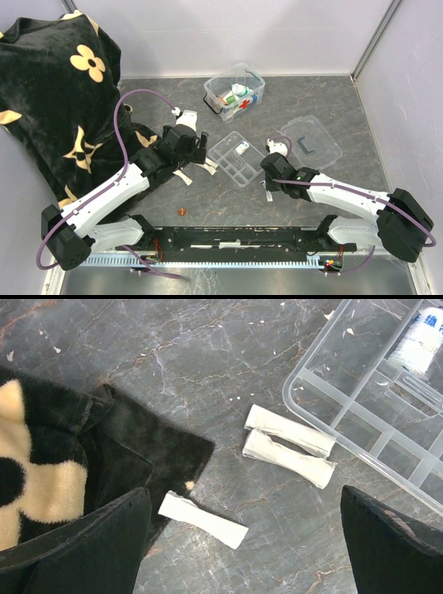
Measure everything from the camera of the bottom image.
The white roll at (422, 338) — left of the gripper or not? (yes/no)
no

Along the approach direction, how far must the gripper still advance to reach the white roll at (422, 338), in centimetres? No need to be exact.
18 cm

